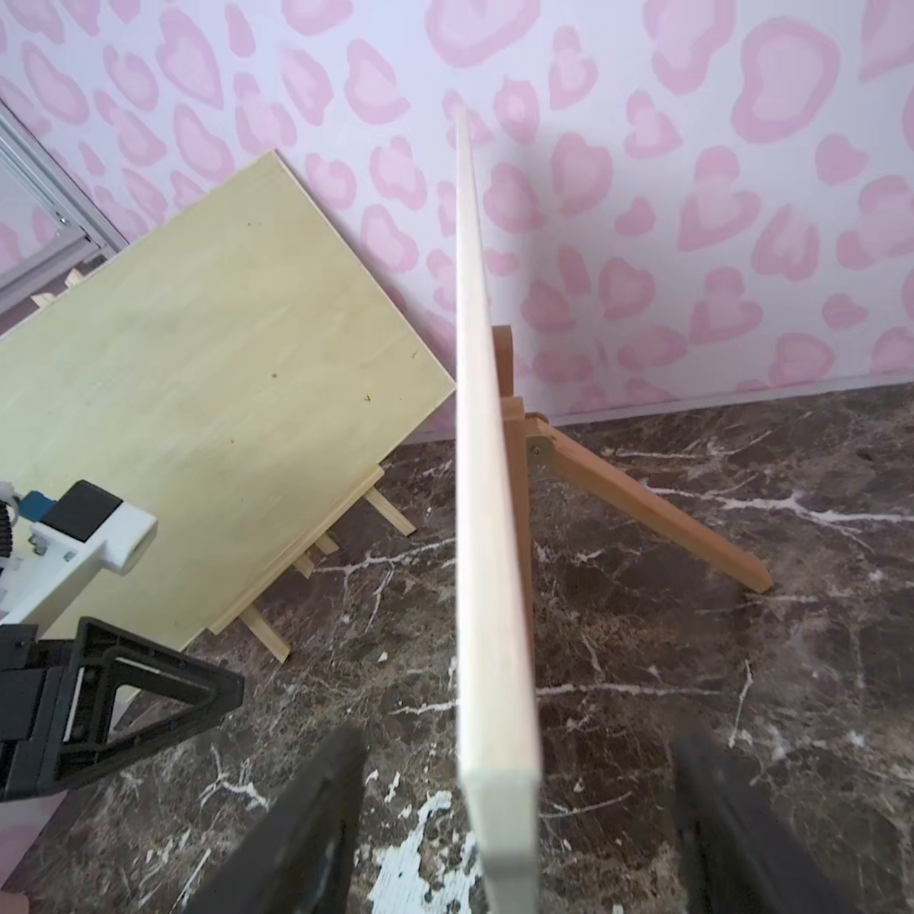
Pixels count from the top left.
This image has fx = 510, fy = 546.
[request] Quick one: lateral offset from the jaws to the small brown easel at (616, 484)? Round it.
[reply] 6 cm to the right
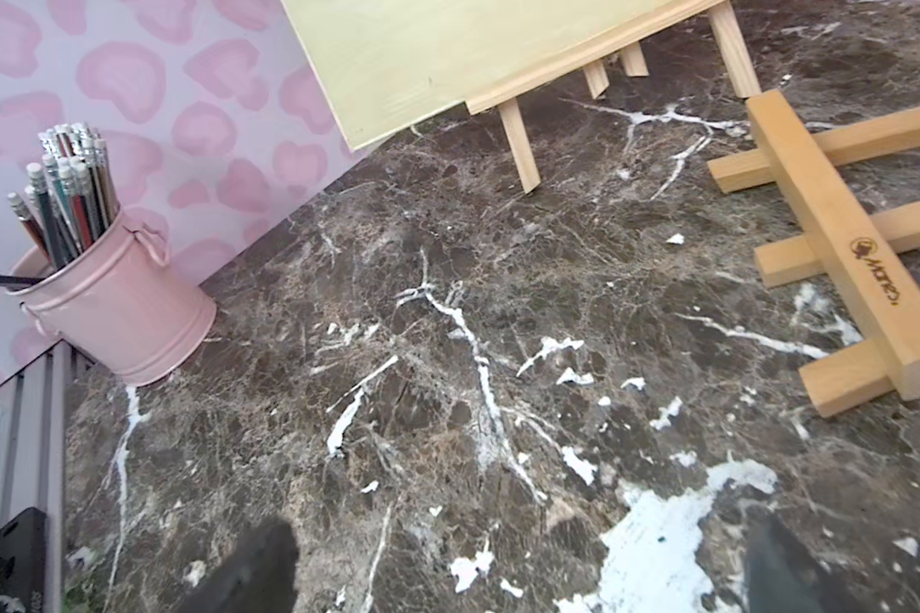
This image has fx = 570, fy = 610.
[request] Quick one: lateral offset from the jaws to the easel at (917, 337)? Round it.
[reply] 16 cm to the right
